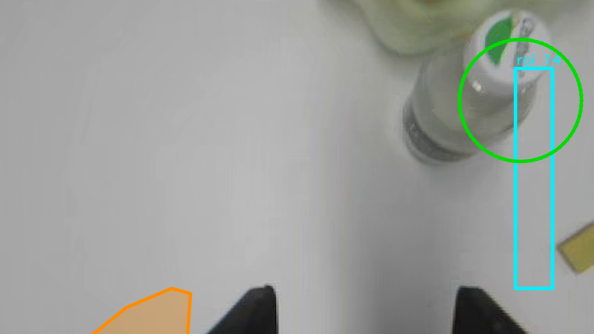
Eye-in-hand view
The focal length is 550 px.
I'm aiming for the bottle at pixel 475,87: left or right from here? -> Right.
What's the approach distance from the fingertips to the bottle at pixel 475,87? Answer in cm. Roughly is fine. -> 14cm.
